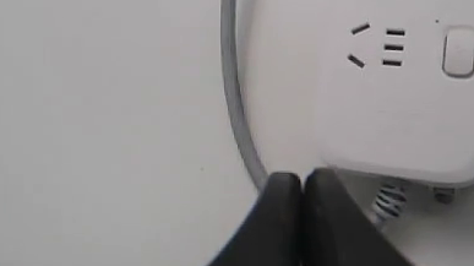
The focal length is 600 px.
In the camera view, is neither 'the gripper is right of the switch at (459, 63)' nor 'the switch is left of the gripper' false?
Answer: No
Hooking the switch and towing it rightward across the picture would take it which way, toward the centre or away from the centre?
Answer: Away from the centre
